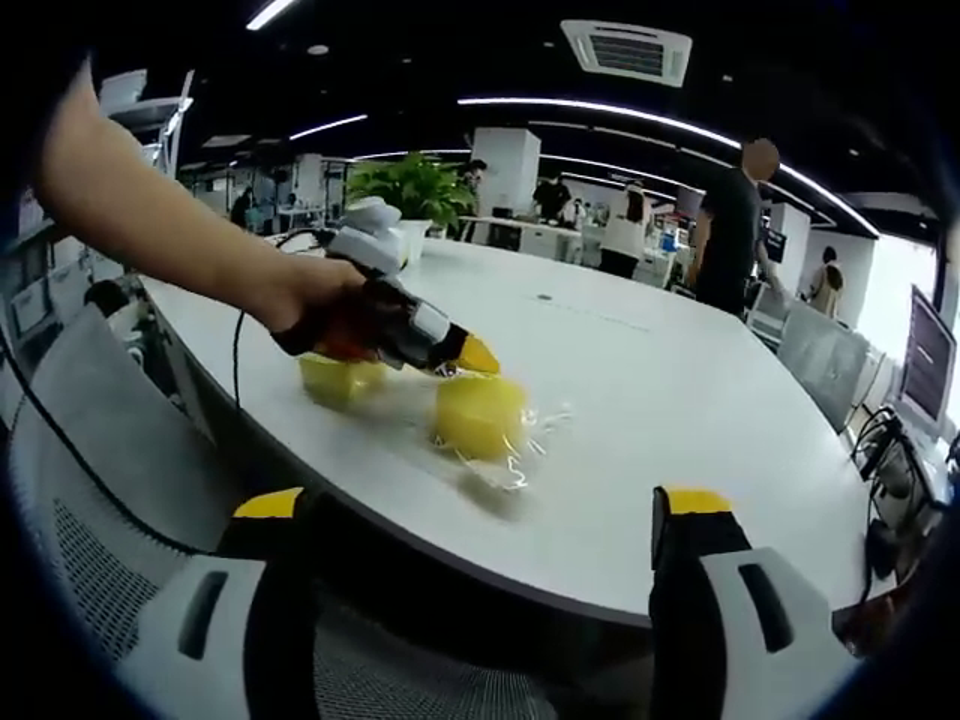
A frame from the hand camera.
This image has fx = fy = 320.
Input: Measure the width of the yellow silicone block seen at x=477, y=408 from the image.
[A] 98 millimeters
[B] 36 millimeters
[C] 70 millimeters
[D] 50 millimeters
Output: C
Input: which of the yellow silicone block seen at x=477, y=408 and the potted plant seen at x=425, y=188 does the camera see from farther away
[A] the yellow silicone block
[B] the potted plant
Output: B
